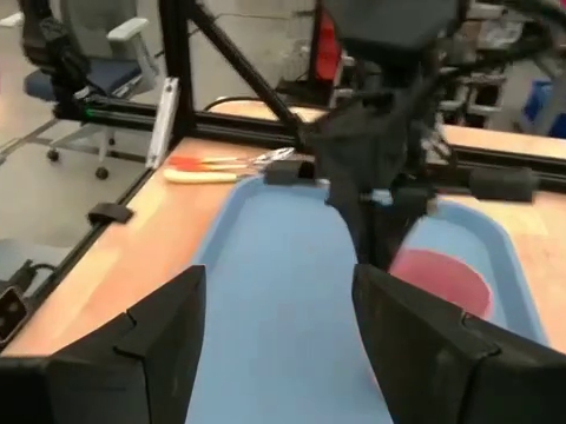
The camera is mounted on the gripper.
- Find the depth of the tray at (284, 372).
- About 0.344 meters.
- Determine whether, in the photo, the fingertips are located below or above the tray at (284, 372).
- Above.
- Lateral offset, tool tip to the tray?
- Right 0.029 meters.
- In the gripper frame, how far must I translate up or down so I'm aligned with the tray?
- Down 0.200 meters.
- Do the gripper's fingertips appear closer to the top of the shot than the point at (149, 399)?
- Yes.
